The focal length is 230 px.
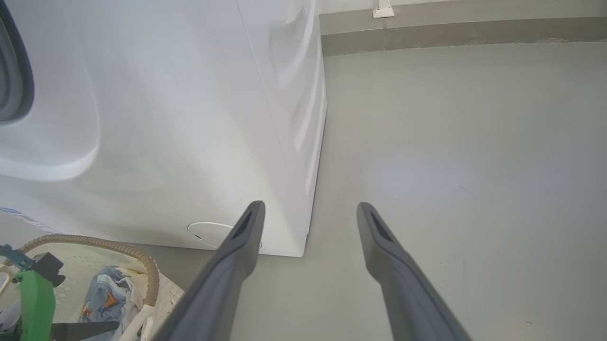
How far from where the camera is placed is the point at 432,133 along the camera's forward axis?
0.486m

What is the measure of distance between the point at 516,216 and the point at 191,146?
451 mm

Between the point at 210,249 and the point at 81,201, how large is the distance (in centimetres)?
18.8

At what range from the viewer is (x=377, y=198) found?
0.411 m

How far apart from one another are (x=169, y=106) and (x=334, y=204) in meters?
0.321

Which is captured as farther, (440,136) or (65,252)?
(440,136)

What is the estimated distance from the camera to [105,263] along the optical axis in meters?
0.338

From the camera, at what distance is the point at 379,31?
709 millimetres

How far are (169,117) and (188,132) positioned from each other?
0.051 ft

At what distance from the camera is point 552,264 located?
0.945ft

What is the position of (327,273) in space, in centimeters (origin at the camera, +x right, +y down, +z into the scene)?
(3.6, 15.3, 34.3)

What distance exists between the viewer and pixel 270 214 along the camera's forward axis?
0.812 feet

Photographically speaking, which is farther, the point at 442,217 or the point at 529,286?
the point at 442,217

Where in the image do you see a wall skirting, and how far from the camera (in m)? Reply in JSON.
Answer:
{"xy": [451, 33], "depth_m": 0.675}

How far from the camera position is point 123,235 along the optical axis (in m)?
0.392

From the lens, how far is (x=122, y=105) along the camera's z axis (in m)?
0.152

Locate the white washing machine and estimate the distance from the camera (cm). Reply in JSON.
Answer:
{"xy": [189, 118], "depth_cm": 15.4}

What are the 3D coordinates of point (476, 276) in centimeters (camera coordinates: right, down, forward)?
(23.2, 14.4, 30.1)

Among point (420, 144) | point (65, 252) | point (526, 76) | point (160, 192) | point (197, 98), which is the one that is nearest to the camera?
point (197, 98)
